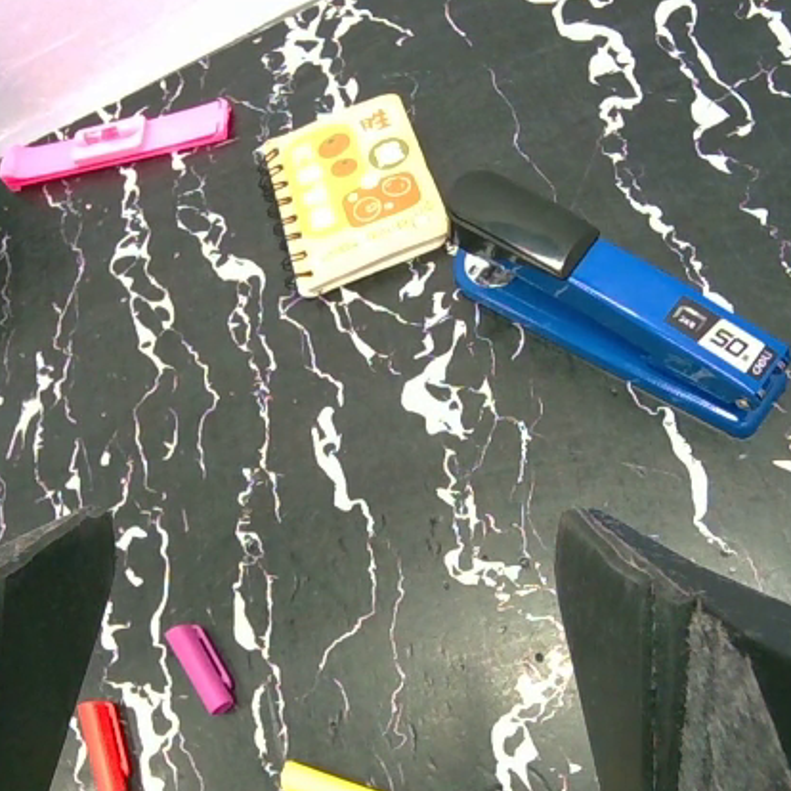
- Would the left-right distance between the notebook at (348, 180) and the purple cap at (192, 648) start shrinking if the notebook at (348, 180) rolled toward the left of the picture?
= yes
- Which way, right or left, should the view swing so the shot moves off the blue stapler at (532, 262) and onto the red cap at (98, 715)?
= left
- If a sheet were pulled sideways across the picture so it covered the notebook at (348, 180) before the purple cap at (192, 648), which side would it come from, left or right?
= right
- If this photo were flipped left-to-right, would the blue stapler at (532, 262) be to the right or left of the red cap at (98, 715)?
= left
